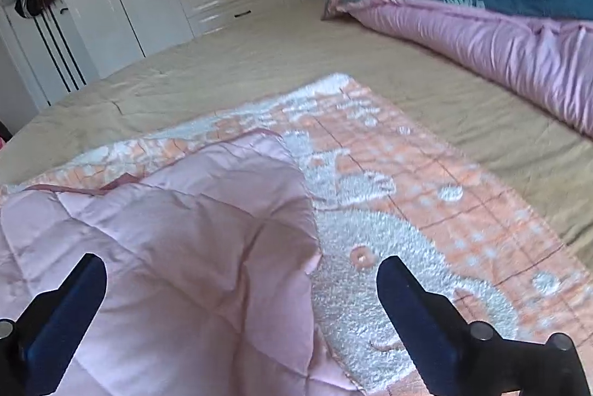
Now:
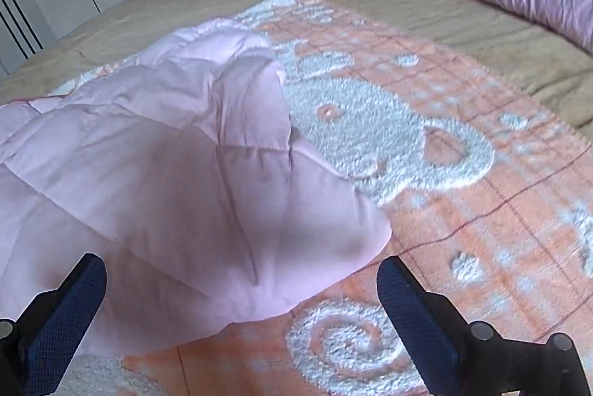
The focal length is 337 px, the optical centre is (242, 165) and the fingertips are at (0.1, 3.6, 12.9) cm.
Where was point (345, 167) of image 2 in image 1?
[367, 333]
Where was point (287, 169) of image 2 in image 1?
[302, 395]
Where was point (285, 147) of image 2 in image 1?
[303, 371]
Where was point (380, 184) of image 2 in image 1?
[397, 358]
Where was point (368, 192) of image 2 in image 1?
[384, 367]
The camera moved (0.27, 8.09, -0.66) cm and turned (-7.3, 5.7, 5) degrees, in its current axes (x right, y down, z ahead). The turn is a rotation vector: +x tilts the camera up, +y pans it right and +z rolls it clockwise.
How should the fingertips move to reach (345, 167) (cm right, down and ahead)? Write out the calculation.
Match in image 1: (367, 333)
Lens distortion: too large to triangulate
Estimated depth ≈ 22.8 cm
Right of the camera ≈ 7.2 cm
Down from the camera ≈ 0.2 cm
From the fingertips = (right, down, depth) − fingertips = (7.2, 0.2, 22.8) − (0.1, 3.6, 12.9) = (7.1, -3.4, 9.9) cm
Is that point where the fingertips would close? no
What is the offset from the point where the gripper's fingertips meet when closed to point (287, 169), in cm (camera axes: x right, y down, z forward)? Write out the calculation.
Match in image 1: (302, 395)
Lens distortion: too large to triangulate
Estimated depth ≈ 14.5 cm
Right of the camera = (x − centre x) × depth ÷ focal length = (287 − 242) × 14.5 ÷ 337 = 1.9 cm
Down from the camera = (y − centre y) × depth ÷ focal length = (169 − 165) × 14.5 ÷ 337 = 0.2 cm
From the fingertips = (right, down, depth) − fingertips = (1.9, 0.2, 14.5) − (0.1, 3.6, 12.9) = (1.8, -3.4, 1.6) cm
Is that point where the fingertips would close? no
